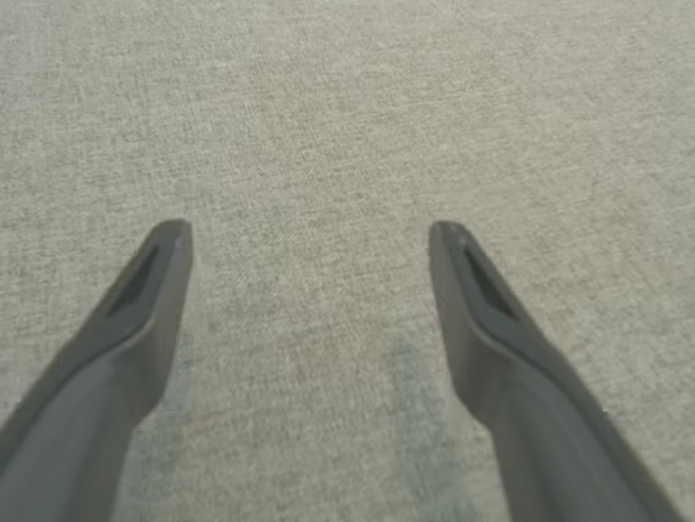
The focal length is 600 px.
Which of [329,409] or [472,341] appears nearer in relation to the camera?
[472,341]

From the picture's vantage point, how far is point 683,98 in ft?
0.654

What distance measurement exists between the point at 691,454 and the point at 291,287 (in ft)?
0.280

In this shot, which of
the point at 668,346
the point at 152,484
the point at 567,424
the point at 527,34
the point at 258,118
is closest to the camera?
the point at 567,424

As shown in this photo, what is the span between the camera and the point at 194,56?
0.188 m

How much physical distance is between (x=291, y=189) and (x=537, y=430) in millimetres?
95

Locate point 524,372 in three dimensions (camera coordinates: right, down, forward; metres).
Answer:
(0.022, 0.014, 0.079)

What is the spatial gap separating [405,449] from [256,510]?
0.097ft

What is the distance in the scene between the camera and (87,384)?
7.0 cm

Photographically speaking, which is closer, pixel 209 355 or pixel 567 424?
pixel 567 424

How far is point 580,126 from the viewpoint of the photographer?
18.2 cm

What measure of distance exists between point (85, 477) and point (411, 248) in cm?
9.4

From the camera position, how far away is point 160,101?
0.170 meters

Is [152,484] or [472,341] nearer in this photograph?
[472,341]

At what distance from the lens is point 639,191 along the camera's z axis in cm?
16.7

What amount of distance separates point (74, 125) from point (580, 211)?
14.0 centimetres

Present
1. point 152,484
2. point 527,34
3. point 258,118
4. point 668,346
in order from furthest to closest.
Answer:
point 527,34, point 258,118, point 668,346, point 152,484

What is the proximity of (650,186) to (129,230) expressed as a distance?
0.140m

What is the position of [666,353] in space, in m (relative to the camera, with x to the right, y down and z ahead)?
(0.069, 0.020, 0.135)

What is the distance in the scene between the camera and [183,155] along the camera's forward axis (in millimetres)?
156

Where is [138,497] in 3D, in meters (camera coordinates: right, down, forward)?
(-0.036, 0.041, 0.103)

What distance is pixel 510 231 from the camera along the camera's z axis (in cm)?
15.2

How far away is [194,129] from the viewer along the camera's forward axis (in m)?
0.163
